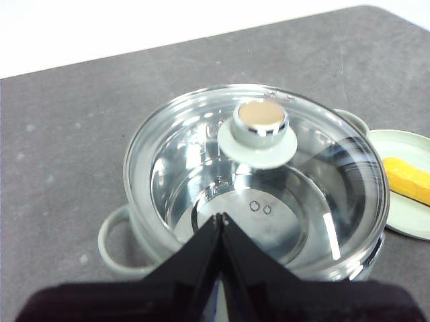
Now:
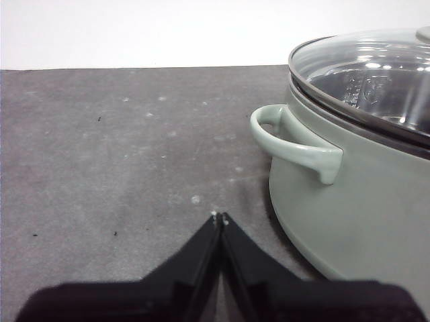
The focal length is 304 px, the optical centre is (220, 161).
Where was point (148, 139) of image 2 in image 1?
[26, 194]
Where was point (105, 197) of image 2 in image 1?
out of view
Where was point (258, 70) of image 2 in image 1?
[130, 60]
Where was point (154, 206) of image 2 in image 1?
[47, 279]
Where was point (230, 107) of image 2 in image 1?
[105, 126]
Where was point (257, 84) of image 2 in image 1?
[130, 84]
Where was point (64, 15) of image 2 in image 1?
out of view
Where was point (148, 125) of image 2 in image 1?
[22, 173]
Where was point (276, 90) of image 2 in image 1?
[150, 90]
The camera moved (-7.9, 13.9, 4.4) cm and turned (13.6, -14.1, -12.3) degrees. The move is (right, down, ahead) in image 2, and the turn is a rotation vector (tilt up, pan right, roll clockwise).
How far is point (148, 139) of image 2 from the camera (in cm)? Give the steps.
Same point in image 1: (26, 194)
Lens distortion: small
Corrected for the turn = (26, 194) rotated by (-13.6, 14.1, 12.3) degrees = (104, 229)
Disparity in y = 229 − 139 = 90 px
Pixels from centre = 229 − 161 = 68 px
Depth = (focal length × move down − pixels from centre × move ahead) ÷ disparity = (304 × 13.9 − 68 × 4.4) ÷ 90 = (4225.6 − 299.2) ÷ 90 = 3926.4 ÷ 90 = 43.6 cm
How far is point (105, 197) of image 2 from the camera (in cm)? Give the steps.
Same point in image 1: out of view, so can't triangulate
Depth by eye ≈ 32.9 cm
